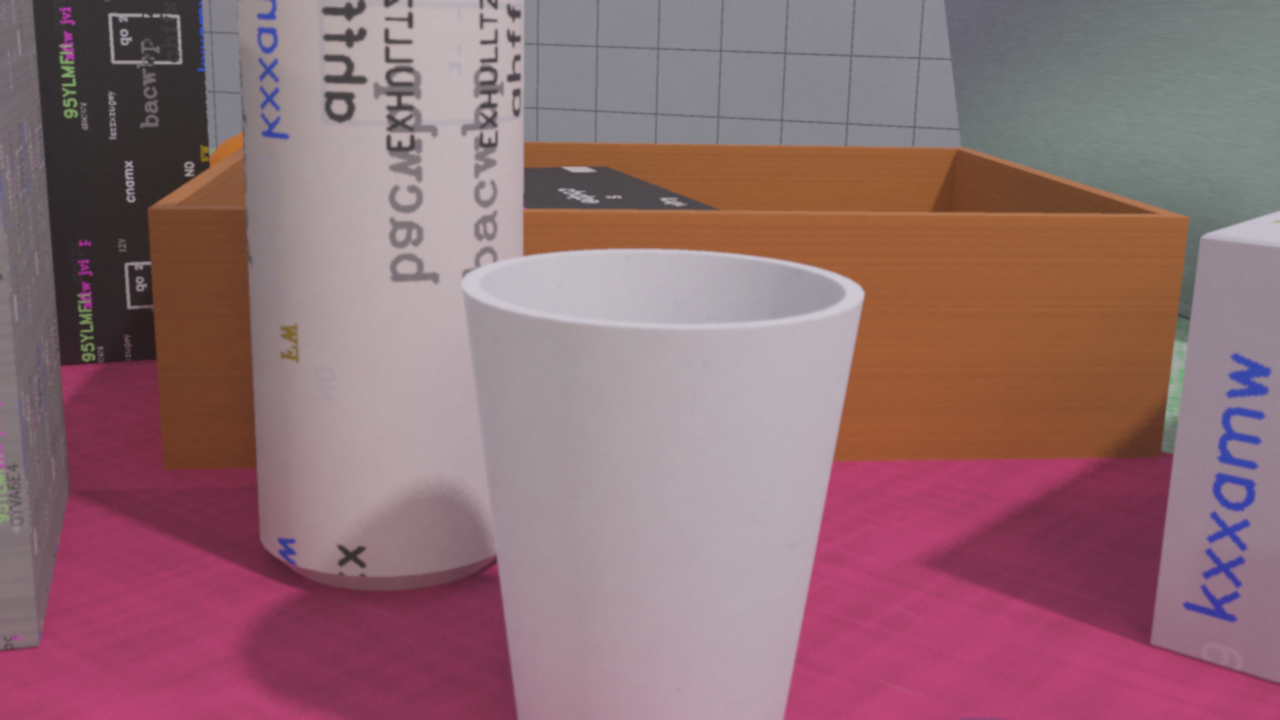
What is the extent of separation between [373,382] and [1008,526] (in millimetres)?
176

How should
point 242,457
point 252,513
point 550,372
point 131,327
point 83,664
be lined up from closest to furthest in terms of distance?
point 550,372, point 83,664, point 252,513, point 242,457, point 131,327

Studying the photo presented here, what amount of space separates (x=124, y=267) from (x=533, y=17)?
0.647m

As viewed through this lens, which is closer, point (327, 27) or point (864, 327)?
point (327, 27)

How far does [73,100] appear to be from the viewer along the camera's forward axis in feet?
1.625

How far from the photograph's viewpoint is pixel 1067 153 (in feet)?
2.352

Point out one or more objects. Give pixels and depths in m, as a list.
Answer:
- cup [657, 472]: 0.222 m

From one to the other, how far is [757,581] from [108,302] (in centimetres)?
35.6

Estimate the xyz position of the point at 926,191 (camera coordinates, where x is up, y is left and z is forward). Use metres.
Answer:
(0.072, -0.123, 0.613)

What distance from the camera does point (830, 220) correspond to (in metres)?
0.412

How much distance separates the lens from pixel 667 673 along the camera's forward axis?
236 mm

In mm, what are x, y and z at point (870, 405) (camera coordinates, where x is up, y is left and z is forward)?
(-14, -69, 427)

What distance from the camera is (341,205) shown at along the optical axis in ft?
0.988

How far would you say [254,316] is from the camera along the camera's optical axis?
32.4 cm

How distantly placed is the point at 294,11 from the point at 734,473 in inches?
5.61

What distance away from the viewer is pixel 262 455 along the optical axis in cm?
33.0

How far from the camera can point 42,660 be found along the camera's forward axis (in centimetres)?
29.1
